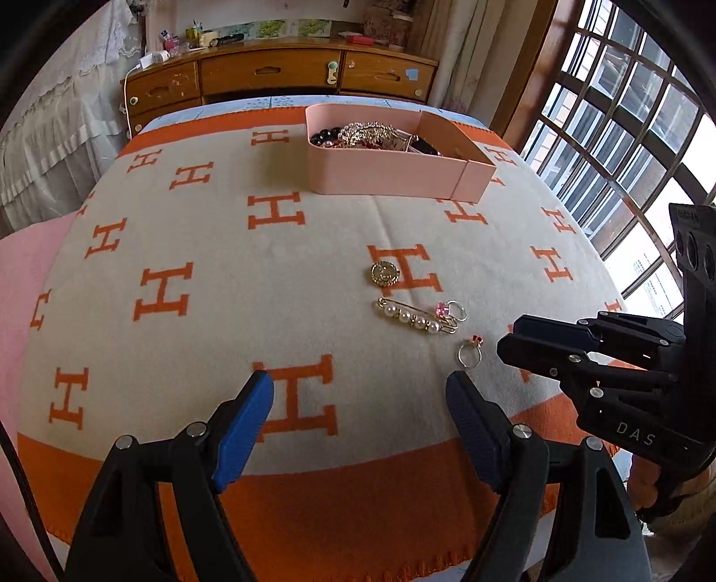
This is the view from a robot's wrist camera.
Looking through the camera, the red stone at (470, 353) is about 6.5 inches away.
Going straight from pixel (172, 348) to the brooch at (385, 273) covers 5.8 inches.
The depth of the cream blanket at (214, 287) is 6.5 inches.
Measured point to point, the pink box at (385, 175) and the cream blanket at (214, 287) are 6.4 inches apart.
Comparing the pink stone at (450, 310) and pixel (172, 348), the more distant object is the pink stone at (450, 310).
